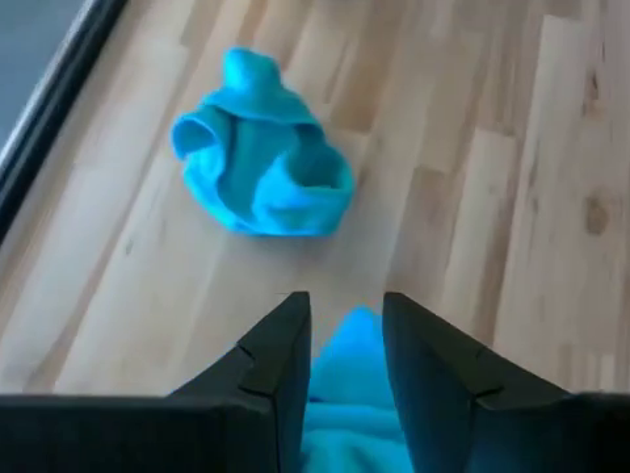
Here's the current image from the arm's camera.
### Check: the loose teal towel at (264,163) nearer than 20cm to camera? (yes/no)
no

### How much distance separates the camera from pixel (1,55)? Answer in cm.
151.7cm

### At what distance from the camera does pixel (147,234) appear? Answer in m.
0.356m

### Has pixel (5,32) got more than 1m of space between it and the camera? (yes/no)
yes

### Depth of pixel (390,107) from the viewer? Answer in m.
0.389m

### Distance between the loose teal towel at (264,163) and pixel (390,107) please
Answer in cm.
14.5cm

